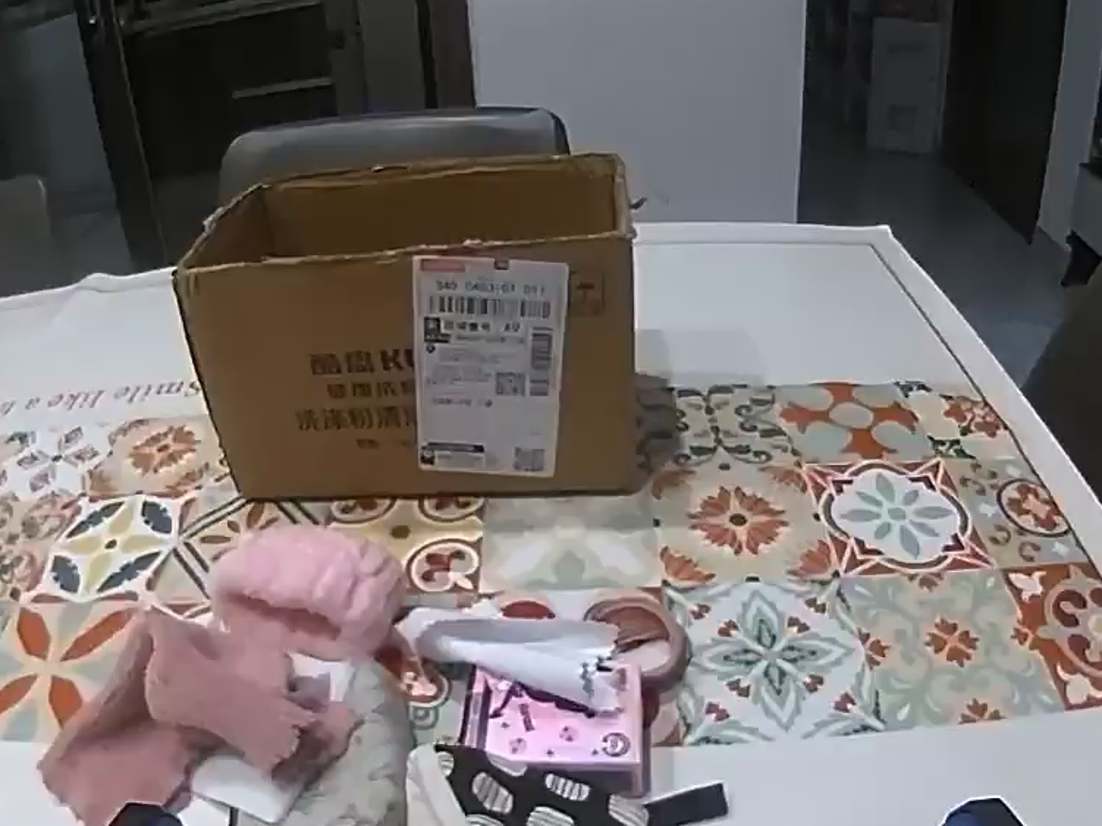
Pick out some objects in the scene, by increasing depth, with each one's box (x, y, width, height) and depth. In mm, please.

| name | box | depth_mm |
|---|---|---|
| pink small box | [461, 663, 185, 129] | 346 |
| pink fluffy hat | [207, 527, 197, 133] | 379 |
| brown cardboard box | [175, 154, 463, 345] | 419 |
| dark gray chair | [217, 106, 352, 98] | 814 |

